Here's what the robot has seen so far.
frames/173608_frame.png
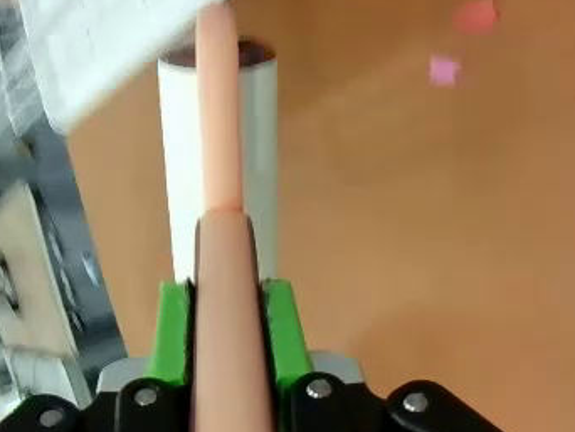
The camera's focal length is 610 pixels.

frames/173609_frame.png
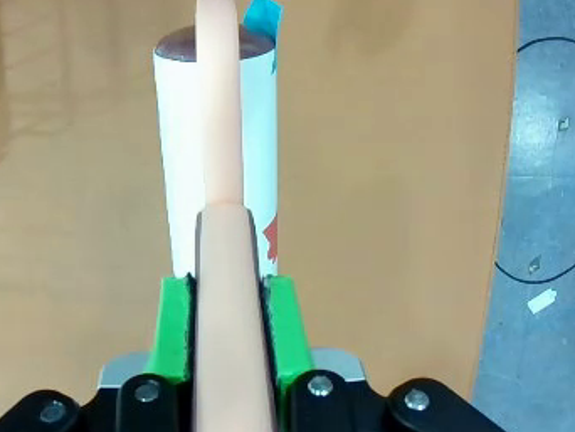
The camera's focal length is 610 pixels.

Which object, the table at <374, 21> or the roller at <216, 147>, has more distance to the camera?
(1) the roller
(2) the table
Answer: (2)
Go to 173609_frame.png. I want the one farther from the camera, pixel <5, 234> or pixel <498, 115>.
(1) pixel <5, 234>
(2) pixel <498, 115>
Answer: (1)
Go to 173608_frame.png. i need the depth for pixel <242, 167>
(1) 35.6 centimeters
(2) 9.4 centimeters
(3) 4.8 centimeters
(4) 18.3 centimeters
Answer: (4)
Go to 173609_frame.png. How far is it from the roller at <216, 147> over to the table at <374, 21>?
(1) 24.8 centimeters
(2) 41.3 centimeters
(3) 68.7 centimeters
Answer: (1)
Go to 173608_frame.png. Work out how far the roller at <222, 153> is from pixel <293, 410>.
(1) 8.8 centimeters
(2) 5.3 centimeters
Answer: (1)
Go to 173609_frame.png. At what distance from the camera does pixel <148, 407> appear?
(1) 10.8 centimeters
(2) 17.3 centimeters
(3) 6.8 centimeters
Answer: (1)
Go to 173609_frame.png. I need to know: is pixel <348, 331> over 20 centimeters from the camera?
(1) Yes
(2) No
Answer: (1)
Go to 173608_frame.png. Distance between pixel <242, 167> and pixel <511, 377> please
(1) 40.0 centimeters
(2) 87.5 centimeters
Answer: (1)
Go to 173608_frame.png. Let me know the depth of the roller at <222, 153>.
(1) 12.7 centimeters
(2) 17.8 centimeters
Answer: (2)
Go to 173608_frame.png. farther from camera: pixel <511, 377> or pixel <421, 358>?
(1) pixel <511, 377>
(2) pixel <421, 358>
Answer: (2)
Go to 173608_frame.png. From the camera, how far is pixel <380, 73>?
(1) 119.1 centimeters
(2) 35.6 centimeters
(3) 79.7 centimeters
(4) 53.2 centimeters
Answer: (4)
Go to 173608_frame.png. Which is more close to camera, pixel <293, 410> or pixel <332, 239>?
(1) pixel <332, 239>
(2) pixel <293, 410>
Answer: (2)
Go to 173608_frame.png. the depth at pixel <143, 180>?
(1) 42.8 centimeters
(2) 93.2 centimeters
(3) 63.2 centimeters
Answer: (2)
